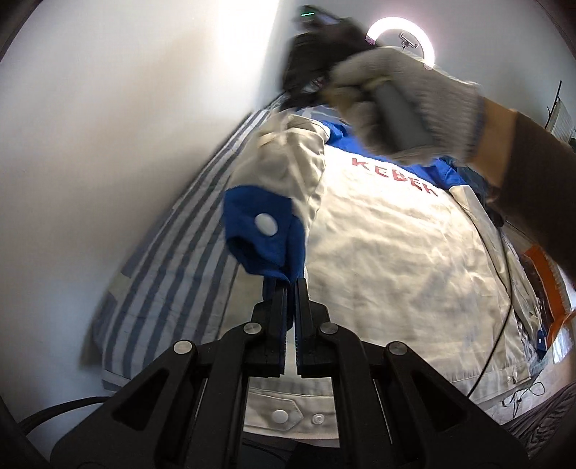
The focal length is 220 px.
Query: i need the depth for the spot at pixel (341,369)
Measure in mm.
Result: approximately 59mm
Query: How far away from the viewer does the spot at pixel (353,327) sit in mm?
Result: approximately 220mm
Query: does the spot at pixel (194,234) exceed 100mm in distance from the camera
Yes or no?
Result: yes
